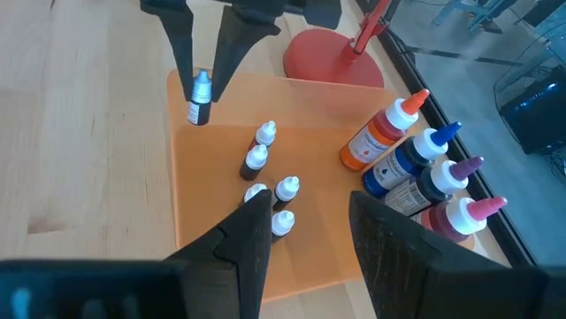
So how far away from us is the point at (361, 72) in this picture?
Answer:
15.7 in
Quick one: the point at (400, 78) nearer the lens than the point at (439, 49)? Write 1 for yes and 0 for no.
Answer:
1
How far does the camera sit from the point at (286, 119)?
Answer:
12.8 in
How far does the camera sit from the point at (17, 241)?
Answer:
7.5 in
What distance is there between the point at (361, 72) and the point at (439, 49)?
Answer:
124.2 in
